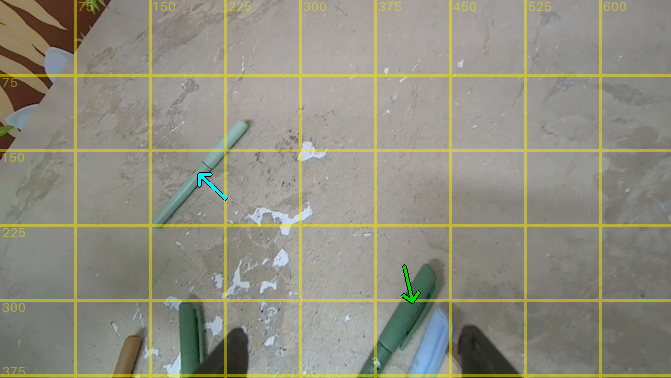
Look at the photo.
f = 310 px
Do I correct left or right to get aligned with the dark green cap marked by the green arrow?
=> Right
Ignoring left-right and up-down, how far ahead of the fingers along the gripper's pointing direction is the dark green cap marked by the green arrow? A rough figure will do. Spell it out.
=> Eighty-nine millimetres
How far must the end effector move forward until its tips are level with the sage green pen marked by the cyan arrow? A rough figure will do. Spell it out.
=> Two hundred thirty-two millimetres
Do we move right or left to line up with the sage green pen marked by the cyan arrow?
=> Left
